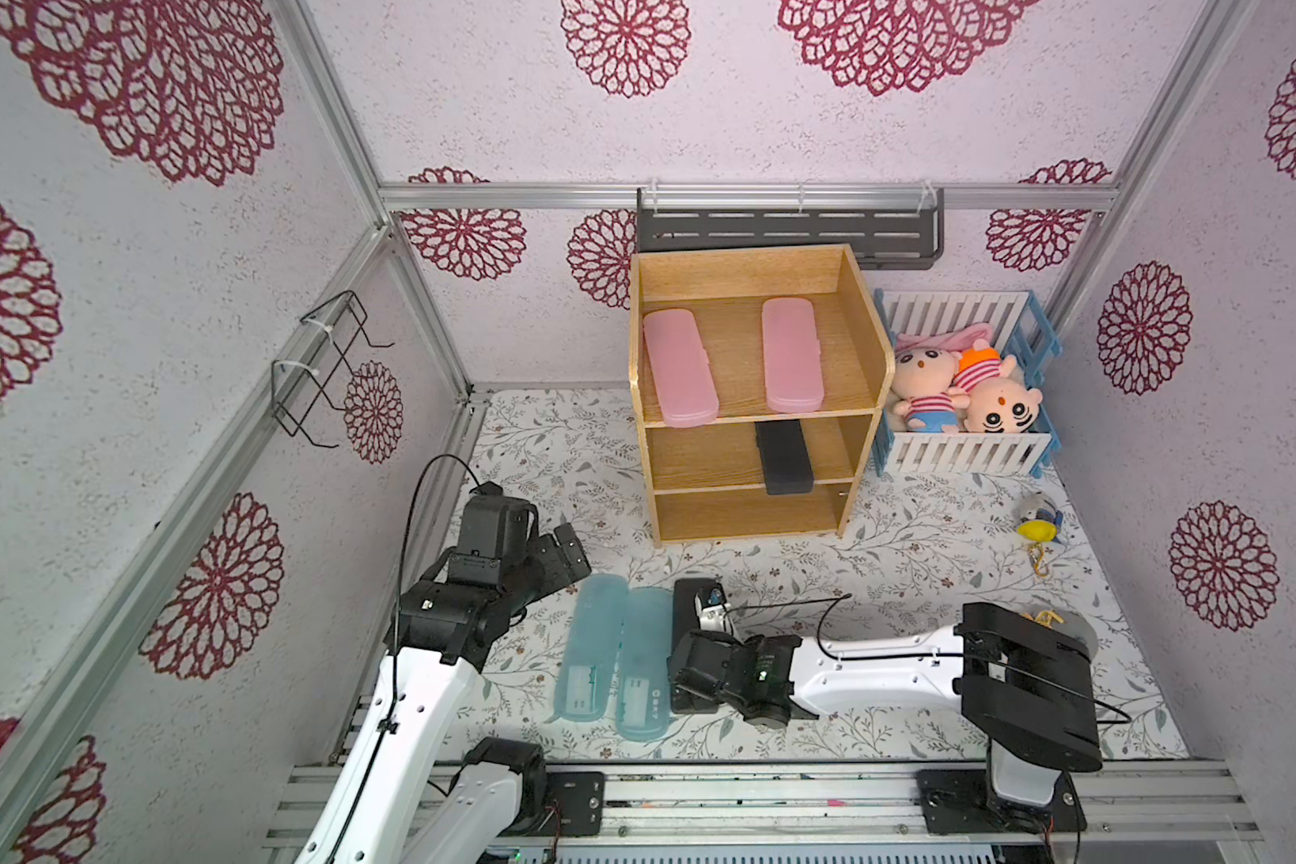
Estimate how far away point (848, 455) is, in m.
0.903
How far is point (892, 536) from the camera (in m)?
1.013
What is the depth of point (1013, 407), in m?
1.017
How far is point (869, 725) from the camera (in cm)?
81.8
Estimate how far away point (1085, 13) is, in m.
0.779
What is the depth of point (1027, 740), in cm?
46.4
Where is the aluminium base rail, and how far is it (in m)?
(803, 803), 0.770 m
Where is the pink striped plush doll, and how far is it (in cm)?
(924, 363), 104.9 cm
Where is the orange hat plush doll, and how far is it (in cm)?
(989, 396), 104.4 cm
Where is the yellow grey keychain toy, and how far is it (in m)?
(1040, 528), 0.970 m
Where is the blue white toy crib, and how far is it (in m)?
(975, 384), 1.065 m
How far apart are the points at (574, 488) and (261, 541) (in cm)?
46.0
